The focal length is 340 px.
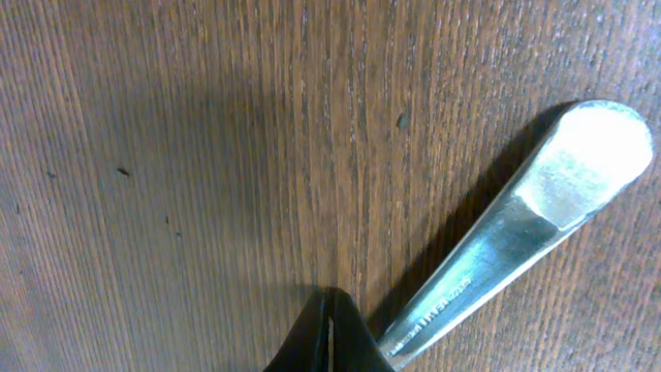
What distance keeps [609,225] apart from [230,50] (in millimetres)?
97

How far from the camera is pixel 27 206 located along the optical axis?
123 millimetres

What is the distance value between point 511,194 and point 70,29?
0.127 meters

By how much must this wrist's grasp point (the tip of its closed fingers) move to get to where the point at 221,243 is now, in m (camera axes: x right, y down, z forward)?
(-0.032, -0.017, 0.007)

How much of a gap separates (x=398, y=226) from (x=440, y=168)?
0.018m

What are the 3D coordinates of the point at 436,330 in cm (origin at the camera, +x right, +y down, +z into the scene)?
(2.8, 3.7, 8.6)

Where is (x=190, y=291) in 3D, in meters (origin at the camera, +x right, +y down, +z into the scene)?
(-0.046, 0.036, 0.111)

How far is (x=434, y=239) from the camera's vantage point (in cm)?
8.3

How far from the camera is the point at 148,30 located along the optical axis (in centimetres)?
9.0

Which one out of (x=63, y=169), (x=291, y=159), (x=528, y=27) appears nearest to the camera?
(x=528, y=27)

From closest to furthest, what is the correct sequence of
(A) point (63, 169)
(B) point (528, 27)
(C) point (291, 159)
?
(B) point (528, 27), (C) point (291, 159), (A) point (63, 169)

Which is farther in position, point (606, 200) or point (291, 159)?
point (291, 159)

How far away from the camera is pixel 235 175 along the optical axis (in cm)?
9.4

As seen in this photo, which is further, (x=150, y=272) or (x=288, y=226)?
(x=150, y=272)

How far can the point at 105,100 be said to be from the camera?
0.100m

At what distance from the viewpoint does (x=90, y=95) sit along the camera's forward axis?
0.332ft

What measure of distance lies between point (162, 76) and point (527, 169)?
0.095 m

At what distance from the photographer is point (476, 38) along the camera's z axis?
0.069 meters

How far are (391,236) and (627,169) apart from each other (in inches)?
1.96

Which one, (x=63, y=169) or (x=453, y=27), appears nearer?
(x=453, y=27)

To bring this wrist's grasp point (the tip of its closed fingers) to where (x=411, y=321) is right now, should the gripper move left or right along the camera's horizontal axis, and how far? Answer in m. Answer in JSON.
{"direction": "right", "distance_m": 0.022}

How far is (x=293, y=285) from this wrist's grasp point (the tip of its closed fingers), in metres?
0.012

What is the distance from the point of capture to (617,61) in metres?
0.064

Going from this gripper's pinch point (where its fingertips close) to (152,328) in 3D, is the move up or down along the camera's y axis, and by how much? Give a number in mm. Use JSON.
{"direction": "down", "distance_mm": 18}

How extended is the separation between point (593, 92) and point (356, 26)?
1.98 inches

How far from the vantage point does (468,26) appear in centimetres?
6.9

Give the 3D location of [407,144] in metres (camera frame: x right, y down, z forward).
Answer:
(0.019, -0.010, 0.079)
